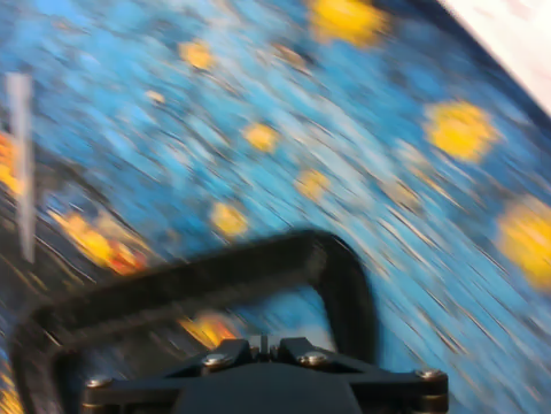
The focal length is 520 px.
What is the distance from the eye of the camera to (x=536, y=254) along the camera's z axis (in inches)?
15.35

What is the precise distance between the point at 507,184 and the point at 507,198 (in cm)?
1.0

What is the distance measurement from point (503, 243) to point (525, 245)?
17 millimetres

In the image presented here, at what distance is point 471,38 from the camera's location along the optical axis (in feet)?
1.24

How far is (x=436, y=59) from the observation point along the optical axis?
1.244 feet

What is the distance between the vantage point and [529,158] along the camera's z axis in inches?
15.20

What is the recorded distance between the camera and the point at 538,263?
0.39 metres

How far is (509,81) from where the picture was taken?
38.2 centimetres

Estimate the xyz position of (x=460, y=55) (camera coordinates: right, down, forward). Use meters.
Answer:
(0.136, -0.111, 0.381)

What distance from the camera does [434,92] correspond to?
37.9 cm

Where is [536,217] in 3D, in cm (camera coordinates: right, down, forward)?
(19.4, 0.8, 38.8)

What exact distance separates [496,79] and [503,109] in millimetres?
22

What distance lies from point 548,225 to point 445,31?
163 mm

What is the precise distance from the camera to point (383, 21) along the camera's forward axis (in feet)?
1.23

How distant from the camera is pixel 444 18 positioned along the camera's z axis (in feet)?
1.24

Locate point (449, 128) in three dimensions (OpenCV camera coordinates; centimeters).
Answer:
(12.7, -5.8, 38.0)
